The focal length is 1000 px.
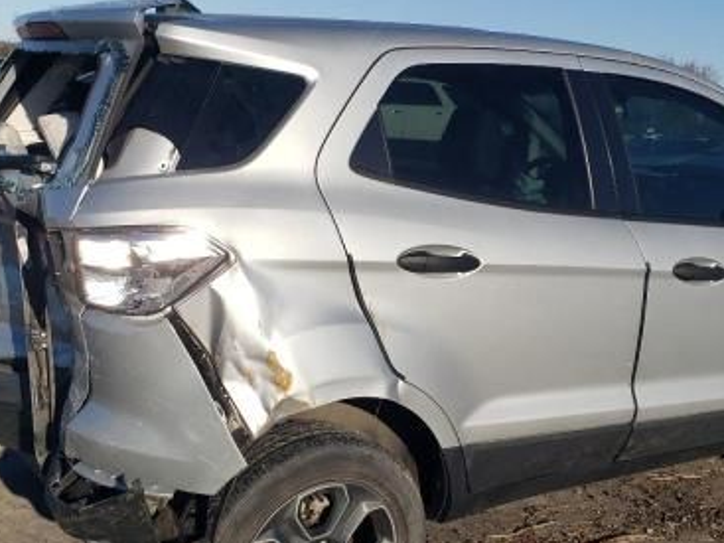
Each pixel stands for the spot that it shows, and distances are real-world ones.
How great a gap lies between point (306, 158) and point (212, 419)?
0.77 metres

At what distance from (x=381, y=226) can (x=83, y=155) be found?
0.86 meters

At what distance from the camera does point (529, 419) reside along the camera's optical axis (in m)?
3.28

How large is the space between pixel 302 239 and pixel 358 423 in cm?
63

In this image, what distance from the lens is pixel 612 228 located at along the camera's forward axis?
11.1 ft

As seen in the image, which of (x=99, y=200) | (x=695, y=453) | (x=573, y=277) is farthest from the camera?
(x=695, y=453)

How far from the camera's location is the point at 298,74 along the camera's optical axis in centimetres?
291

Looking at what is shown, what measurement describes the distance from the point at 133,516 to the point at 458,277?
1.14 m

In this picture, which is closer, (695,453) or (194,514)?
(194,514)

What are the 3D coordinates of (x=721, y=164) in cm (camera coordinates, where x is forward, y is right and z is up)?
(386, 141, 42)

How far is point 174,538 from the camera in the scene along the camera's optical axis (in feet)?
9.21

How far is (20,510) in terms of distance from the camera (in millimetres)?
4073

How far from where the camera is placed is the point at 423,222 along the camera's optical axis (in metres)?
2.98

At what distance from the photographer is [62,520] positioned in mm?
2756

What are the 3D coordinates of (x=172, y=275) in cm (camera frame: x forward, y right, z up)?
(265, -49, -1)

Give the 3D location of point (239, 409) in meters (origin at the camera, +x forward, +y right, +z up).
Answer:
(2.70, -0.32, -0.37)

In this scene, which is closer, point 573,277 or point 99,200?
point 99,200

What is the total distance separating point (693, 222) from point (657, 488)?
1548 mm

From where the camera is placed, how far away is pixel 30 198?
2.94 m

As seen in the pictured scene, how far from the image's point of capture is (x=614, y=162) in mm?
3472

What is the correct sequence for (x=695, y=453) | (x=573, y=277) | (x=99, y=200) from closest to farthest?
(x=99, y=200), (x=573, y=277), (x=695, y=453)

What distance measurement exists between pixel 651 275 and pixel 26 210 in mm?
2025

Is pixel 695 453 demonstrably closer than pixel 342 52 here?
No
